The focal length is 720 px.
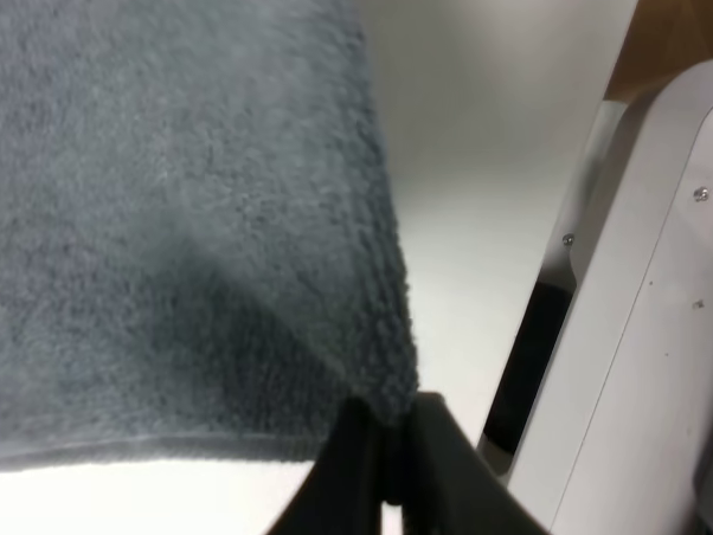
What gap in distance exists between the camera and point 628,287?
44.6 cm

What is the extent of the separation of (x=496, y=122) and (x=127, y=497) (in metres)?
0.186

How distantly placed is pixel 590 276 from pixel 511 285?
7.78 inches

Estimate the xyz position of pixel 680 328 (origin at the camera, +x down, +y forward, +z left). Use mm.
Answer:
(38, 456, -203)

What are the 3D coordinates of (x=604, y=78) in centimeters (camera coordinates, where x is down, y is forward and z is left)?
(-6.8, 26.3, -9.0)

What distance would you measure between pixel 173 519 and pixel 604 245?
303 mm

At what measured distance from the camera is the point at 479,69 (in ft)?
0.843

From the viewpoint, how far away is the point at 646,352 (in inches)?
17.81

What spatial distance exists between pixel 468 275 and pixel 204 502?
0.409 ft

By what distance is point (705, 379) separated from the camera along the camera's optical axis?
463mm

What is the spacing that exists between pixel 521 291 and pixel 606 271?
20.1cm

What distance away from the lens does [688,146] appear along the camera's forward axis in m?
0.445

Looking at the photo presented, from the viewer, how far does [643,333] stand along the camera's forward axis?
17.74 inches

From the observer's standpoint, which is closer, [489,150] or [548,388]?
[489,150]

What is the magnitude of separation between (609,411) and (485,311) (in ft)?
0.751

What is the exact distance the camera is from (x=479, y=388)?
267 mm

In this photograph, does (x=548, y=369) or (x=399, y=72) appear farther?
(x=548, y=369)

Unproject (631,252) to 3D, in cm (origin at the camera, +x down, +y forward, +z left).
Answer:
(-0.9, 44.5, -16.9)

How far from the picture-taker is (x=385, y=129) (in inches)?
10.03

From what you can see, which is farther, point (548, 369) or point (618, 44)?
point (548, 369)

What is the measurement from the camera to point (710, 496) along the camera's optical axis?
464 mm
